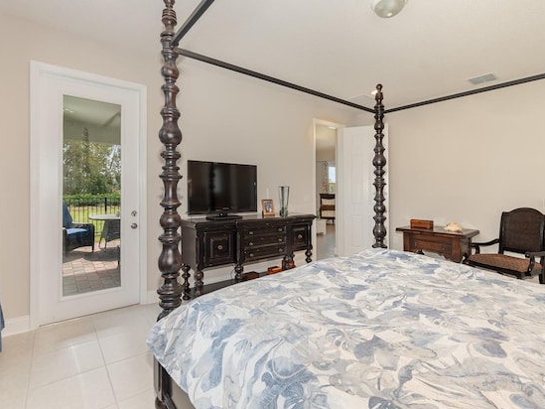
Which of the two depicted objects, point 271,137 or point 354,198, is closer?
point 271,137

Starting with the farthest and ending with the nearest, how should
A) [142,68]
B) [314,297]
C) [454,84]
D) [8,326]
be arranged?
[454,84], [142,68], [8,326], [314,297]

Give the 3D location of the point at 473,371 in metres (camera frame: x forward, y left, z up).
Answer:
(0.79, -0.52, -0.43)

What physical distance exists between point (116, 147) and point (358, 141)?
12.0 ft

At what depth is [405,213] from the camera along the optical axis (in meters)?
4.82

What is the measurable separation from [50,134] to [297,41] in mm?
2430

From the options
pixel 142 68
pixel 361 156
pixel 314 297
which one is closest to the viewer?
pixel 314 297

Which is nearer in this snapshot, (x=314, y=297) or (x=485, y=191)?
(x=314, y=297)

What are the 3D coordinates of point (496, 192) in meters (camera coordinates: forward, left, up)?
(3.92, -2.87, 0.16)

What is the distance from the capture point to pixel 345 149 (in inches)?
198

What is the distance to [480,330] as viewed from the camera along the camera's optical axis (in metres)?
1.02

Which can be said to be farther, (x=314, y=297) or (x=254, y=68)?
(x=254, y=68)

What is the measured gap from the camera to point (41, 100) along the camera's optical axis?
2.45m

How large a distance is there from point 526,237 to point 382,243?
2164 mm

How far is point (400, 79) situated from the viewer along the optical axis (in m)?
3.72

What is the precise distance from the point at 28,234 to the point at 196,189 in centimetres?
153

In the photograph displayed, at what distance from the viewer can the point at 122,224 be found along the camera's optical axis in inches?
115

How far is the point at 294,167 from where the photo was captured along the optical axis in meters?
4.36

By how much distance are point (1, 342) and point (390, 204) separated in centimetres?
504

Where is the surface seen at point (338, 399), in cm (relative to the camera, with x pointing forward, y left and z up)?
(67, -15, -44)

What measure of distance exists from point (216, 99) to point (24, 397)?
315 centimetres

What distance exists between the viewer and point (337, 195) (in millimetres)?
5163

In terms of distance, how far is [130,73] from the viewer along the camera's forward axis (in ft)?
9.52
